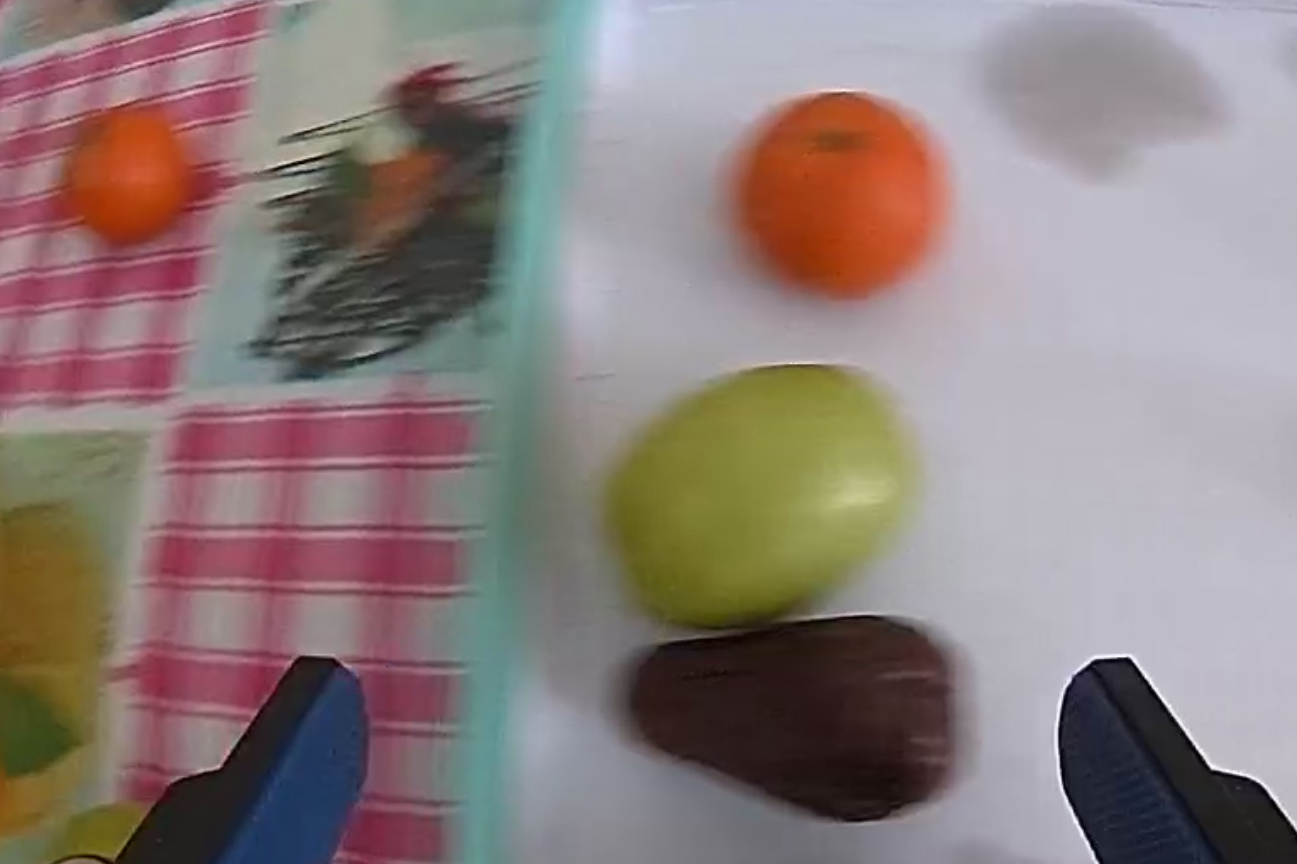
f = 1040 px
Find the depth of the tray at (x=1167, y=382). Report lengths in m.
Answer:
Approximately 0.184 m
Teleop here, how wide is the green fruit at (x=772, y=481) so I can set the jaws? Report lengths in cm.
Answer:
Approximately 4.8 cm
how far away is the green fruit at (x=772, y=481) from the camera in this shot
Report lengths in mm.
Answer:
Approximately 152 mm
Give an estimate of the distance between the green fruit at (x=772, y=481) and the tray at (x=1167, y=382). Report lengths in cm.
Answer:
Approximately 8.6 cm
